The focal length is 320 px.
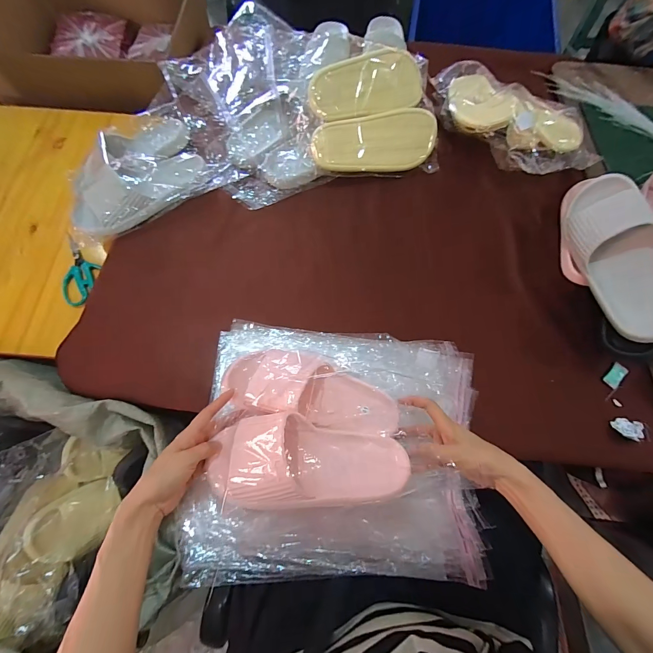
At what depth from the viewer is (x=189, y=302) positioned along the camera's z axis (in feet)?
1.838

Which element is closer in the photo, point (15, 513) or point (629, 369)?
point (15, 513)

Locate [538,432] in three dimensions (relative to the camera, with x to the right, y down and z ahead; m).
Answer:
(0.374, 0.188, 0.572)

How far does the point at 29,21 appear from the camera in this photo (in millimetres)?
913

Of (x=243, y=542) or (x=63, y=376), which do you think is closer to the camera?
(x=243, y=542)

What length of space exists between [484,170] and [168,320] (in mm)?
687

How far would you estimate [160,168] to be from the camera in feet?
2.011

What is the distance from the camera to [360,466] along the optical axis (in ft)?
1.285

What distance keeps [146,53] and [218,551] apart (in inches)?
50.96

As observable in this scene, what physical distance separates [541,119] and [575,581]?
27.81 inches

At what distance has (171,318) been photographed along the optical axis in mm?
556

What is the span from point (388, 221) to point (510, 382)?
378 millimetres

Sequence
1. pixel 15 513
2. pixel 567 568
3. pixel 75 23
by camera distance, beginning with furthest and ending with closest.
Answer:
pixel 75 23, pixel 15 513, pixel 567 568

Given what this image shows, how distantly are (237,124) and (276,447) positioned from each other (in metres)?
0.647

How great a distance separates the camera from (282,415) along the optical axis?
405mm

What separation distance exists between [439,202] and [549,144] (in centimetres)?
22.9

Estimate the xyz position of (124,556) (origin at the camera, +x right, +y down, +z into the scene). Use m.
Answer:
(-0.206, 0.234, 0.329)

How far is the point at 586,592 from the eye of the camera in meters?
0.324

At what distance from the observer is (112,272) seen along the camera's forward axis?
58.4cm

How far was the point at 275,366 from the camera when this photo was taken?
47.8 cm

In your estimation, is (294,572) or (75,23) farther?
(75,23)

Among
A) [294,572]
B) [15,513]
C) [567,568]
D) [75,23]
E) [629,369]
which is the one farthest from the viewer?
[75,23]

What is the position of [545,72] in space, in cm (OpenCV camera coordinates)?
(55.3, -64.1, 81.5)
